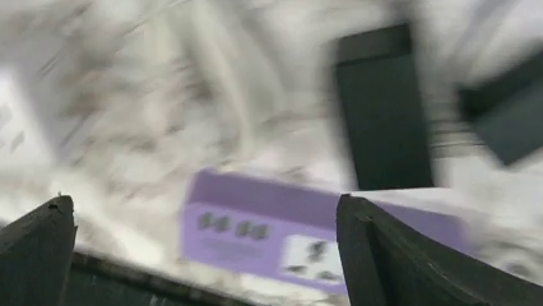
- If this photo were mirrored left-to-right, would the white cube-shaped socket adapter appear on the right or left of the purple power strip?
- Right
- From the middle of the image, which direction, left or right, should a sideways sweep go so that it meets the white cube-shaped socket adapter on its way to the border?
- Left
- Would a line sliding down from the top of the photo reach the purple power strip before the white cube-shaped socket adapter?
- No
